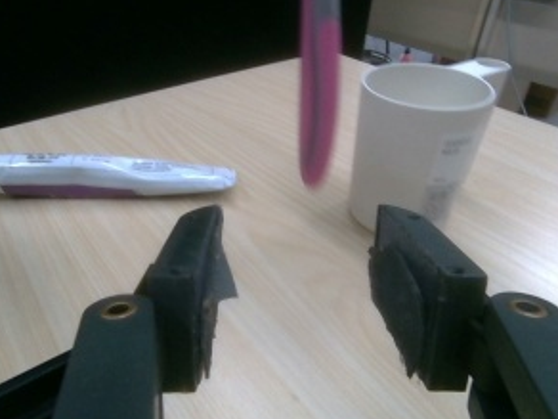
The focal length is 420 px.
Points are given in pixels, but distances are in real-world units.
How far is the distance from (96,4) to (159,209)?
51.8 cm

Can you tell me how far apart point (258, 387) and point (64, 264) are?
146 mm

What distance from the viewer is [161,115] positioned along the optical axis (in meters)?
0.419

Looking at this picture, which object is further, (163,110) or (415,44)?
(415,44)

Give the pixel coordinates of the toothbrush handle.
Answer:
[320,87]

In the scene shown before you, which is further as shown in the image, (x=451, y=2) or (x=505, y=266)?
(x=451, y=2)

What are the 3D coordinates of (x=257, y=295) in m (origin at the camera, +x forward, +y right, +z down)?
(0.237, -0.013, 0.049)

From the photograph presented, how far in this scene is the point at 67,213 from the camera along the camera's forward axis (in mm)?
291

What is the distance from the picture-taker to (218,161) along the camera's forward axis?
353 millimetres

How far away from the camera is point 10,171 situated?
28.4 centimetres

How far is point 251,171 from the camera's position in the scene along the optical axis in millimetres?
341

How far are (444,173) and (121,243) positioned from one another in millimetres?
205

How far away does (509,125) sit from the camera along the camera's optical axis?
0.428m

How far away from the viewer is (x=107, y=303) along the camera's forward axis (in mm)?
68

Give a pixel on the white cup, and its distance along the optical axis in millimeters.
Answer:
(419, 142), 231 millimeters

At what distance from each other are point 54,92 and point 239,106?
1.340 feet

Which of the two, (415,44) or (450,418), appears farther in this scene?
(415,44)

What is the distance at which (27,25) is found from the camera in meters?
0.600

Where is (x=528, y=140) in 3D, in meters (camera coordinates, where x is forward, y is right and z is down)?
(0.402, 0.236, -0.065)
